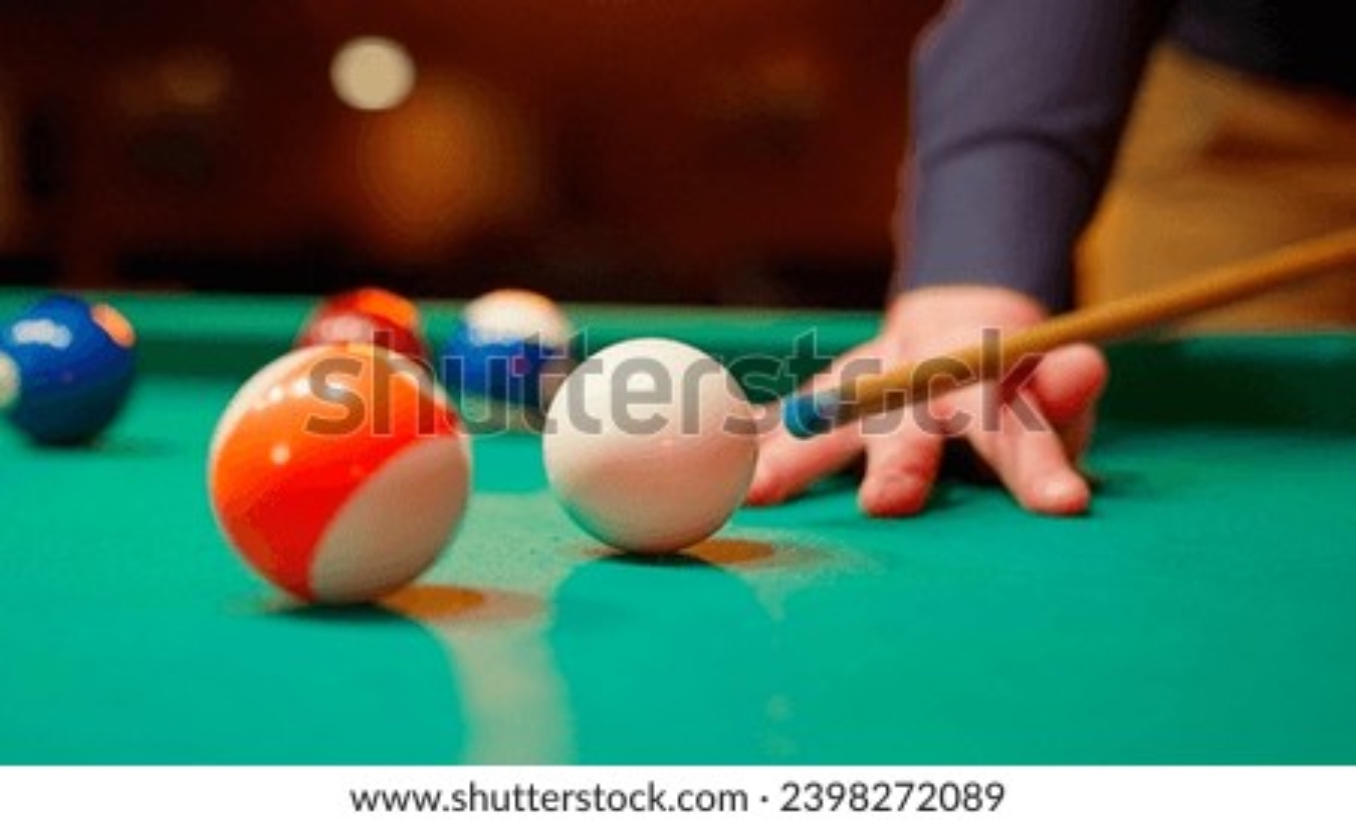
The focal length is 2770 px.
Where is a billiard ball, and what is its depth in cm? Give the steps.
Position in the image: (339, 471)
Edges: (221, 529), (456, 417)
Apparent size = √((456 - 221)² + (529 - 417)²) = 260 px
Actual size ≈ 6.2 cm
Depth = focal length · actual size / apparent size = 2770 · 6.2 / 260 = 66.1 cm
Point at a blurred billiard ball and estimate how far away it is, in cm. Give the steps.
Position in the image: (507, 357)
Edges: (471, 423), (540, 293)
Apparent size = √((540 - 471)² + (423 - 293)²) = 147 px
Actual size ≈ 5.3 cm
Depth = focal length · actual size / apparent size = 2770 · 5.3 / 147 = 99.9 cm
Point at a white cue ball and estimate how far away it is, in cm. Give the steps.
Position in the image: (649, 444)
Edges: (640, 339), (661, 553)
Apparent size = √((661 - 640)² + (553 - 339)²) = 215 px
Actual size ≈ 5.6 cm
Depth = focal length · actual size / apparent size = 2770 · 5.6 / 215 = 72.1 cm
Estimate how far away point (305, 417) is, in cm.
66.7
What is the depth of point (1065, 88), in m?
0.943
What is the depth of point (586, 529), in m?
0.725
